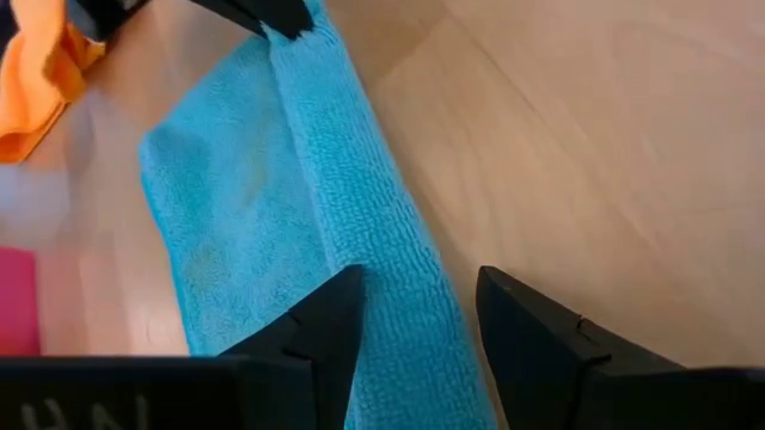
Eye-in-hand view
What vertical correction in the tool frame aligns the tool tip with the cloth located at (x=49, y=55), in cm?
up by 7.2
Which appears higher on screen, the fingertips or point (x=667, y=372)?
the fingertips
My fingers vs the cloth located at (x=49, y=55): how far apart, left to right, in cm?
left by 25.4
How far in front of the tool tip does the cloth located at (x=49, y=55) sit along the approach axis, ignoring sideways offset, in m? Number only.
0.204
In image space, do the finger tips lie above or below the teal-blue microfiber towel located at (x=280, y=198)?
below
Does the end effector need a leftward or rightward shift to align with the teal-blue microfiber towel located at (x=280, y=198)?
left
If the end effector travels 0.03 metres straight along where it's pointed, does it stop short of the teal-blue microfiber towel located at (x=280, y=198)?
yes
